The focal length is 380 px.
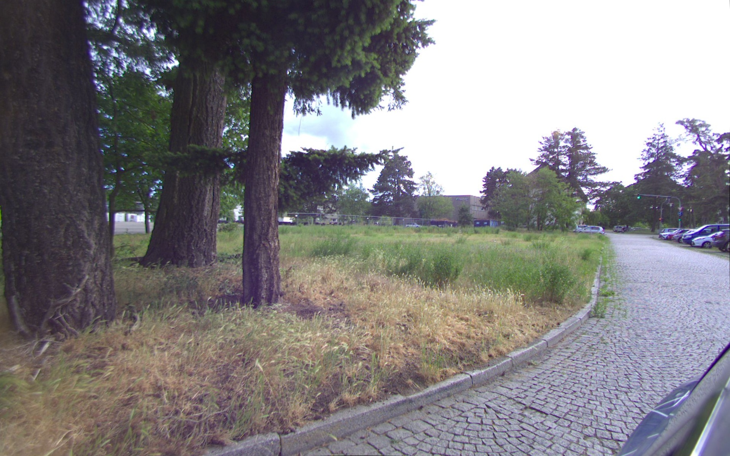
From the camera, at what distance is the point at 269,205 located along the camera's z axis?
15.3 feet

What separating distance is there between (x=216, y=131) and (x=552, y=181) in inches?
2395

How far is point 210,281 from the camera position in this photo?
18.1 ft

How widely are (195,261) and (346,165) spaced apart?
9.91 ft

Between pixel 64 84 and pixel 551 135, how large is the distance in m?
86.2

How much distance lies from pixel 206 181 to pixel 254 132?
2.43m

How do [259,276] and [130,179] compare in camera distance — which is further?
[130,179]

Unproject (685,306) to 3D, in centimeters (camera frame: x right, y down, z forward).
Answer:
(622, 153, 721)

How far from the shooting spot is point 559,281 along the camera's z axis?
7055mm

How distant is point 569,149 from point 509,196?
23.9m

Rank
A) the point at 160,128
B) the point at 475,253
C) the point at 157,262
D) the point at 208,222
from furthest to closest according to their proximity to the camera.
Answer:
the point at 475,253
the point at 160,128
the point at 208,222
the point at 157,262

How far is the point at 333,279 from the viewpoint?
6.68 meters

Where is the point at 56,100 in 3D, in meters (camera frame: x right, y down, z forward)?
(-2.44, -0.95, 3.03)

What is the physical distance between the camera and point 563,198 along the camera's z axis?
58350 mm

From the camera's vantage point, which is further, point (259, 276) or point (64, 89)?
point (259, 276)

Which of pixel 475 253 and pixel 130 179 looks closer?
pixel 130 179

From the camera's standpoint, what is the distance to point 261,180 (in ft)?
15.0

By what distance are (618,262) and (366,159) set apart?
15038 millimetres

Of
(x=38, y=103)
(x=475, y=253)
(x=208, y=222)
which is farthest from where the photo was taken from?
(x=475, y=253)

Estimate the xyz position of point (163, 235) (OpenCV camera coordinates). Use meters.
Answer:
(-3.25, 0.19, 6.24)

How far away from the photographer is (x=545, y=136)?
7851 cm

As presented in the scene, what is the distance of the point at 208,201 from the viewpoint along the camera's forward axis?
6567 mm

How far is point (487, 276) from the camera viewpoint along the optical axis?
8685 mm
